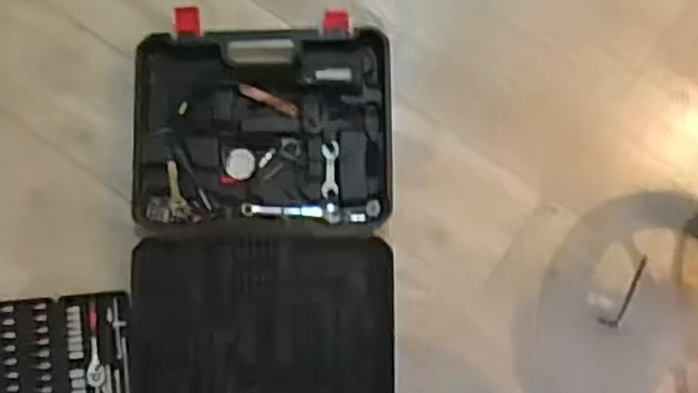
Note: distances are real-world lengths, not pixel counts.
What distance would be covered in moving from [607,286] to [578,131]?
0.249 m

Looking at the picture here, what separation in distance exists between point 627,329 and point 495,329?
0.210m

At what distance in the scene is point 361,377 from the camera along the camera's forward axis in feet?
3.757

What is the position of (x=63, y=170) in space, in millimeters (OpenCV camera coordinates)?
(-475, -44, 1179)

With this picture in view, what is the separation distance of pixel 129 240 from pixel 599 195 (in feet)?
2.461

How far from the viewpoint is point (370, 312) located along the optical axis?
3.776 feet

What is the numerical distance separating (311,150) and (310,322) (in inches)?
10.81

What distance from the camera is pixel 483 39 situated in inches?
46.78

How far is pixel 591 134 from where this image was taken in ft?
3.948

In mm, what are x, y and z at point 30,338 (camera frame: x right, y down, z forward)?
(-524, 235, 1153)

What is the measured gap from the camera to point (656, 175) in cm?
120.3

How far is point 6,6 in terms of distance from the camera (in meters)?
1.221

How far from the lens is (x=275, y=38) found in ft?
3.881

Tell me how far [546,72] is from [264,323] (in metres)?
0.590

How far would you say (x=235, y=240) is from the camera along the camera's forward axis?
3.748ft

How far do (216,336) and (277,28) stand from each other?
1.655 feet

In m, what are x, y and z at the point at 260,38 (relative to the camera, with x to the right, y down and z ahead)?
(-0.143, -0.254, 1.179)

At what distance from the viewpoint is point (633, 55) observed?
120.5 cm
